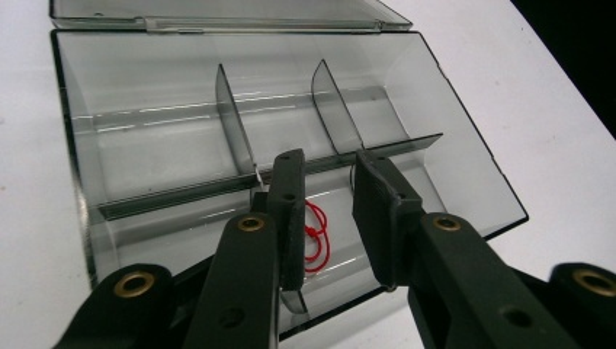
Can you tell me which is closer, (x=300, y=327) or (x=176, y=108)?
(x=300, y=327)

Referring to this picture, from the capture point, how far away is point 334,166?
0.542 ft

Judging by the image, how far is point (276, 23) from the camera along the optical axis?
0.15 meters

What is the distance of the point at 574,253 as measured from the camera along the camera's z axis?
0.725ft

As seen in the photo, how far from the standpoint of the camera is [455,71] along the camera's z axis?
0.26m

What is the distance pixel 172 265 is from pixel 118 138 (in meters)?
0.06

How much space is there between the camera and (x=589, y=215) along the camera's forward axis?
0.25 meters

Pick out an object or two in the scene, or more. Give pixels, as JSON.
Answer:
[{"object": "clear divided organiser box", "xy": [144, 137]}]

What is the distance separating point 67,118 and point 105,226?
4.0 cm

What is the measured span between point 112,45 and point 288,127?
0.295ft

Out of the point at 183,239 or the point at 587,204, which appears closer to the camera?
the point at 183,239

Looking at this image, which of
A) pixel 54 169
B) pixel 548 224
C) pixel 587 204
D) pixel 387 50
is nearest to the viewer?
pixel 54 169

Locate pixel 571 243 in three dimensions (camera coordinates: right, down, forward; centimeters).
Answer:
(19.1, 5.0, 22.5)

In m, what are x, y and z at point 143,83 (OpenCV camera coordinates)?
(-0.081, -0.045, 0.155)

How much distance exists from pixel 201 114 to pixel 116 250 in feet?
0.25

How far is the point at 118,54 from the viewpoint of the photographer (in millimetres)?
131

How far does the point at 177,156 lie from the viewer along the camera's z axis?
15.0 cm

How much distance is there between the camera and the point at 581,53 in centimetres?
37.5
